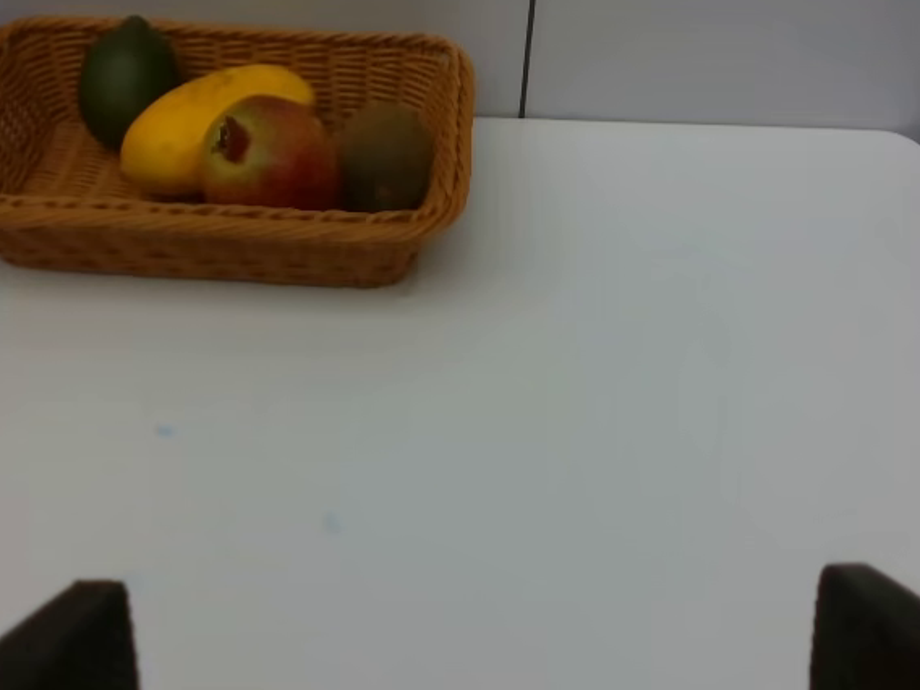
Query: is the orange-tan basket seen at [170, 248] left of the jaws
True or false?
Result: true
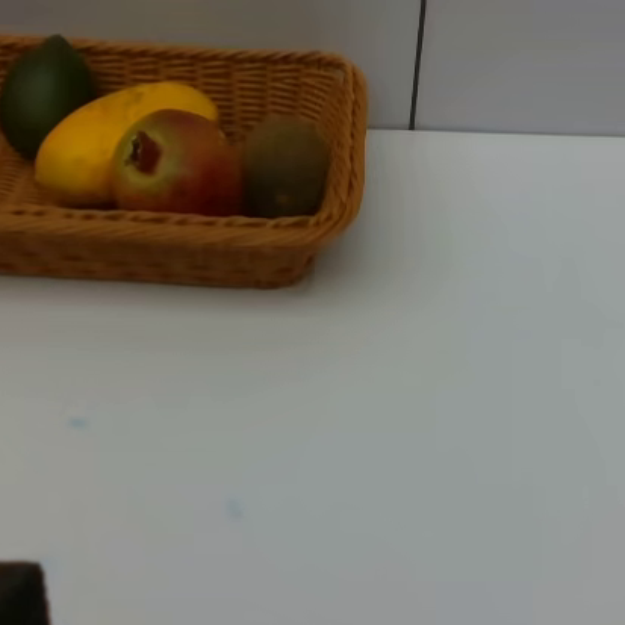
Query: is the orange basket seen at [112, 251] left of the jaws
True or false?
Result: true
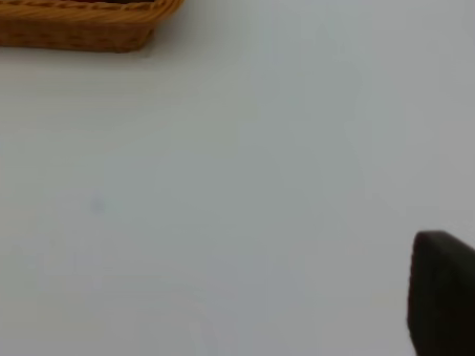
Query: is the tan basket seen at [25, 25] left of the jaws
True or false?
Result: true
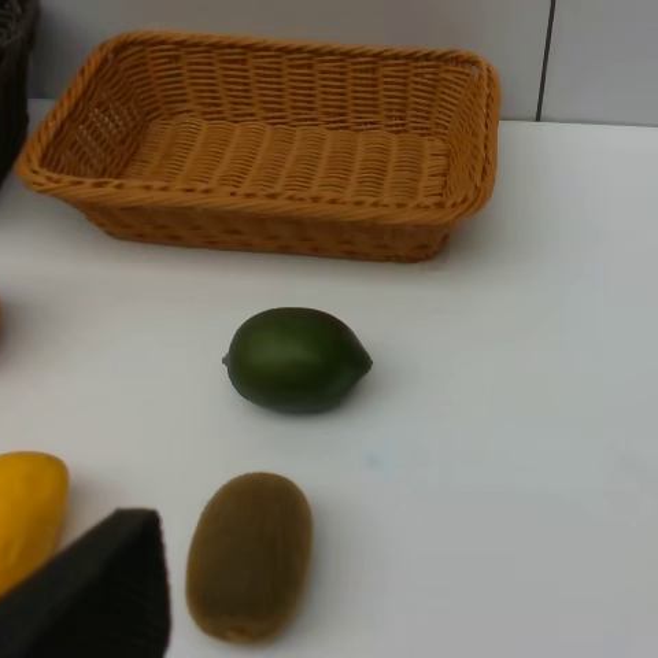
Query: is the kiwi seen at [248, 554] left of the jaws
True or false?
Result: true
